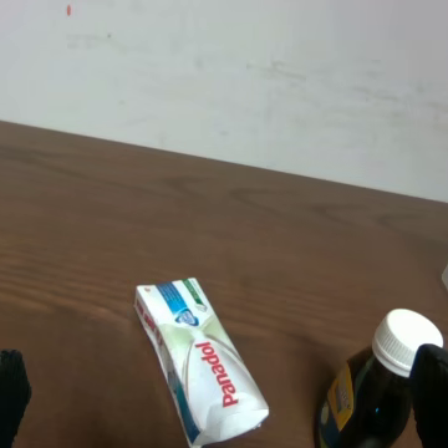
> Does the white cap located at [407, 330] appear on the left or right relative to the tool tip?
right
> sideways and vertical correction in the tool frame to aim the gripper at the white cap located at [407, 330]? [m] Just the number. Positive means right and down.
(0.102, 0.068)
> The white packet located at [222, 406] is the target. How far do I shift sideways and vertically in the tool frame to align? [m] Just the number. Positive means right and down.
(0.007, 0.133)
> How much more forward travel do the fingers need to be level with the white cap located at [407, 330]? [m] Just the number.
0.092
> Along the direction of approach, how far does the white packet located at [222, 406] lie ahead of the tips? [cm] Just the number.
9.9
